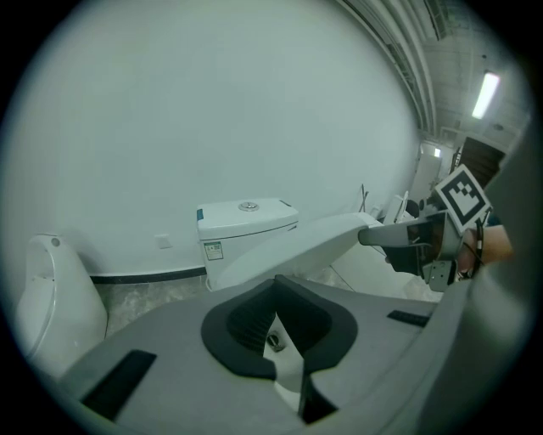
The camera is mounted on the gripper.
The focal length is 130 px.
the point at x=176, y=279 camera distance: 28.9 in.
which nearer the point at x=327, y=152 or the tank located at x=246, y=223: The tank located at x=246, y=223.
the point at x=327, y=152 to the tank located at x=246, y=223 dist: 33.5 in.
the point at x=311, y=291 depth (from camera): 3.0 in.
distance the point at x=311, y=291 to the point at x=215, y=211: 13.5 in.
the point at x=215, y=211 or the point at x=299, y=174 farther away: The point at x=299, y=174.
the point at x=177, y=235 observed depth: 24.8 in.
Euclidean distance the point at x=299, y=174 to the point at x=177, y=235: 33.0 in.
